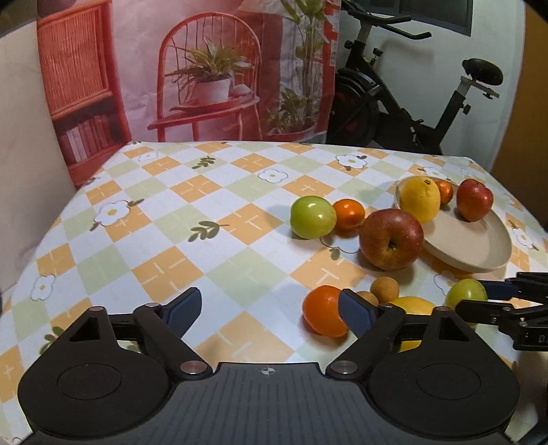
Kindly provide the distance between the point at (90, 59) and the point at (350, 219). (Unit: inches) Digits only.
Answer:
28.3
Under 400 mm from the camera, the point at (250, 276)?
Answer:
yep
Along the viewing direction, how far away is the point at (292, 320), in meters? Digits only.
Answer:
0.203
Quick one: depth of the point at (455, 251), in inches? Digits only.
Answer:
10.0
